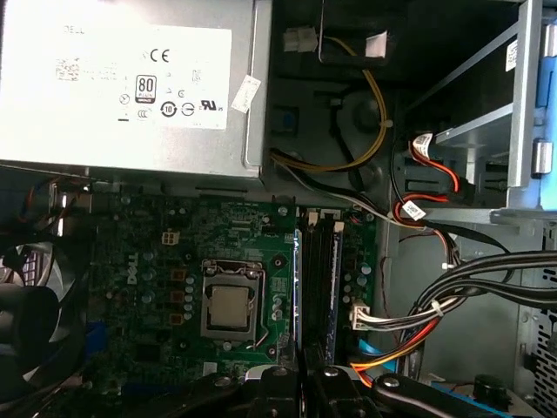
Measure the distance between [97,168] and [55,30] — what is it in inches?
2.38

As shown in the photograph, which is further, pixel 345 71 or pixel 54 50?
pixel 345 71

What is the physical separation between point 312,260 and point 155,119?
175mm

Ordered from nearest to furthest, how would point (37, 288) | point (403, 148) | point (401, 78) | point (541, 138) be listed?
point (541, 138)
point (37, 288)
point (401, 78)
point (403, 148)

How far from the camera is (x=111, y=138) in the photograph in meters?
0.15

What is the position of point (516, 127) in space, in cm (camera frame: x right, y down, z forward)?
(10.0, -3.6, 14.3)

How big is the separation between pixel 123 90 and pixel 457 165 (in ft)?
0.88

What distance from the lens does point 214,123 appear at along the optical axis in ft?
0.48

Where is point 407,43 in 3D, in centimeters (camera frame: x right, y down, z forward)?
(7.5, -9.7, 19.6)

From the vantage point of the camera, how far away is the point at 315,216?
0.27m

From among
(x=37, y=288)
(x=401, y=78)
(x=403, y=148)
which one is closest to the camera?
(x=37, y=288)

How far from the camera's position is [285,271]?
0.952 ft

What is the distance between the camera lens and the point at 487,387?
27.3 centimetres

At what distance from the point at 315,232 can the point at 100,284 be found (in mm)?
185

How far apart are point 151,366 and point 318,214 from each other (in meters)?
0.19

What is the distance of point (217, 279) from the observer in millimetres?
285

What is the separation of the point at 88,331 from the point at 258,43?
257 mm

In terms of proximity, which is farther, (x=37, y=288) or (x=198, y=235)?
(x=198, y=235)

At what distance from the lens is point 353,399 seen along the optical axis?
0.306 feet

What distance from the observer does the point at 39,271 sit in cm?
20.0

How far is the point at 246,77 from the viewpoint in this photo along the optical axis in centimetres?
14.6

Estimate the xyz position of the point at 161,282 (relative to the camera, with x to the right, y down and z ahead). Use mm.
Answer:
(-97, 58, 289)
